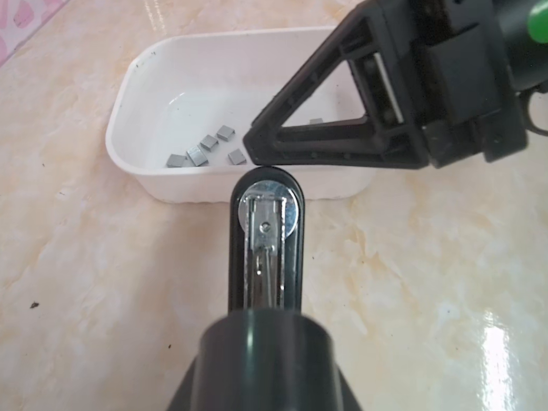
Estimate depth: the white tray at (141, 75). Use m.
Estimated at 0.338 meters.

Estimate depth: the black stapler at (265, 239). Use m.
Estimated at 0.132 meters.

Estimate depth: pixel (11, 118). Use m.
Estimated at 0.400 meters.

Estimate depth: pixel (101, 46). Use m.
Estimated at 0.457 meters.

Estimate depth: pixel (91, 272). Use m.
Estimated at 0.303 meters.

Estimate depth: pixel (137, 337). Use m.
Estimated at 0.276 meters.

